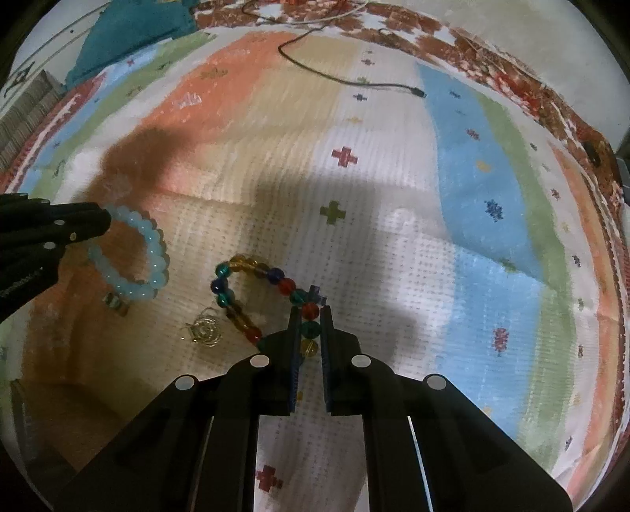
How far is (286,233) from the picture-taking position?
0.488 ft

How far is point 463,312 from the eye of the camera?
0.131m

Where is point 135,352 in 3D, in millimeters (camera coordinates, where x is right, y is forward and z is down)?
(-111, 112, 59)

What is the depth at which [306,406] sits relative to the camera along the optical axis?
0.112m

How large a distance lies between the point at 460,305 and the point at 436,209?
0.074m

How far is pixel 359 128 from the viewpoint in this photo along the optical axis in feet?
0.630

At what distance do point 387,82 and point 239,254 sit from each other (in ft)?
0.920

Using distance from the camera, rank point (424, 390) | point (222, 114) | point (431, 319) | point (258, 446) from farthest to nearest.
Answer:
point (222, 114) > point (431, 319) > point (258, 446) > point (424, 390)

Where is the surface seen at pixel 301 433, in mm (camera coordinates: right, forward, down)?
(-7, 105, 94)

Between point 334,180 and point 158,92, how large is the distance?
273 mm

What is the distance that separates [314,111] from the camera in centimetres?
19.9

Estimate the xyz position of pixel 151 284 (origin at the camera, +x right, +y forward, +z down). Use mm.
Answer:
(-104, 129, 17)

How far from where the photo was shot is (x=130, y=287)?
123mm

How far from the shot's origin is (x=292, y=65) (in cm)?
23.8

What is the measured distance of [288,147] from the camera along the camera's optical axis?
17.5 cm

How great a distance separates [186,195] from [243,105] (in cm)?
11.6

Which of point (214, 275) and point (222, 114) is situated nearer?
point (214, 275)

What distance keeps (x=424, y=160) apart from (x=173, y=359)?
24.0 cm

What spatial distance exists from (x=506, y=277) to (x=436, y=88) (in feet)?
0.956

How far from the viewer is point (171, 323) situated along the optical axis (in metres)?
0.123

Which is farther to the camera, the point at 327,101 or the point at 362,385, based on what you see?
the point at 327,101

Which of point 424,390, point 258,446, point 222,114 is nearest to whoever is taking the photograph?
point 424,390

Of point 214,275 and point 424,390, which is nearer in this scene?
point 424,390
